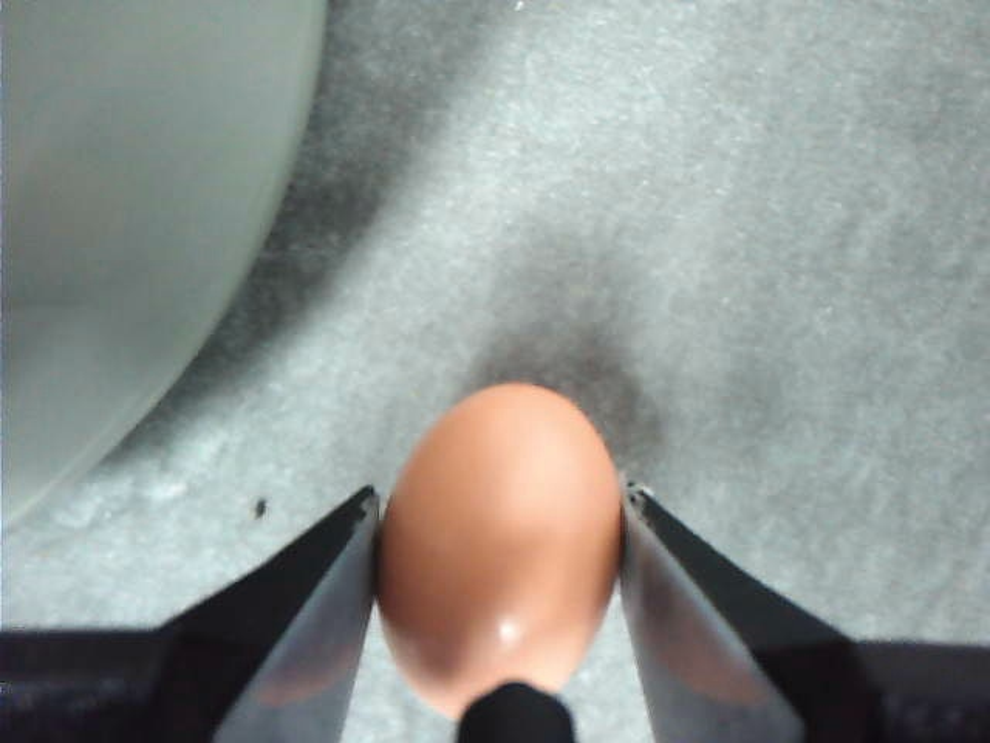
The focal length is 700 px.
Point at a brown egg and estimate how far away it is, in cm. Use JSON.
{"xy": [500, 545], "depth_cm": 10.6}
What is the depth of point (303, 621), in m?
0.087
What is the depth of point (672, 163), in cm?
14.5
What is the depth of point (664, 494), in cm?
14.3
